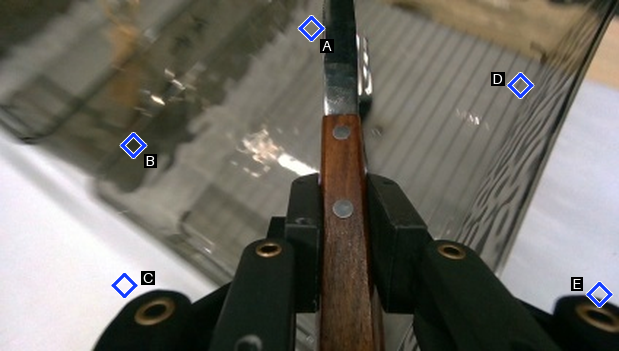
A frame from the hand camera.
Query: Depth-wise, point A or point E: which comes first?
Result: Point E.
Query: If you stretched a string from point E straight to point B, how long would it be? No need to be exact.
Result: Approximately 0.28 metres.
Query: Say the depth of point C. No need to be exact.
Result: Approximately 0.19 metres.
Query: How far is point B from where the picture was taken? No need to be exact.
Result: Approximately 0.20 metres.
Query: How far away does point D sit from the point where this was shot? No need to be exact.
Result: Approximately 0.23 metres.
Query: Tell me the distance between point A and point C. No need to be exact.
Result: Approximately 0.23 metres.
